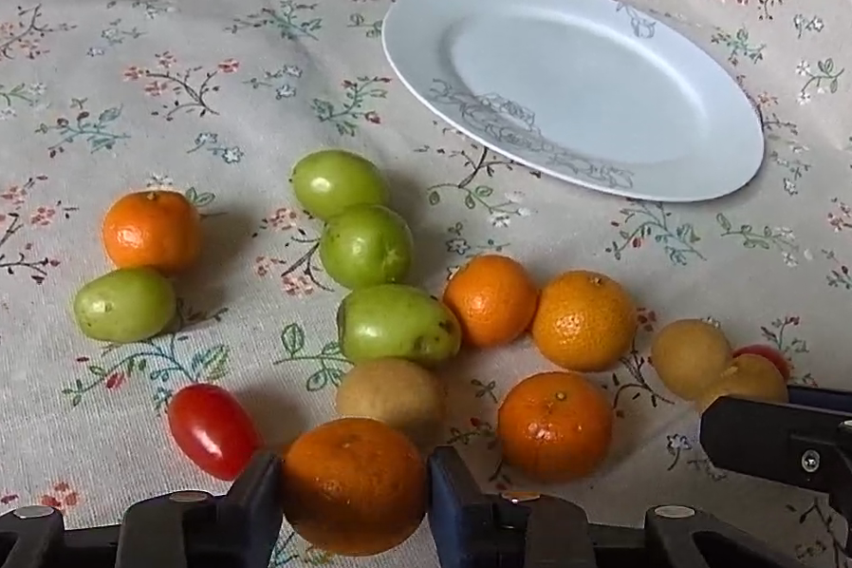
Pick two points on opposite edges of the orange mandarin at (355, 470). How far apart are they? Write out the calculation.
Physical size ≈ 2.8 cm
Endpoints: (355, 418), (355, 557)
Apparent size = 557 - 418 = 139 px
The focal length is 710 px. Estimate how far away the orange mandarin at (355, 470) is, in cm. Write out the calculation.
Depth = focal length · physical size / apparent size = 710 · 2.8 / 139 = 14.3 cm
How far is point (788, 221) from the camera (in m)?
0.302
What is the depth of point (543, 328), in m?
0.220
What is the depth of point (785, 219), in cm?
30.3
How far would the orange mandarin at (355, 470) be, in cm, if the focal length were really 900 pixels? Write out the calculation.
Depth = focal length · physical size / apparent size = 900 · 2.8 / 139 = 18.1 cm
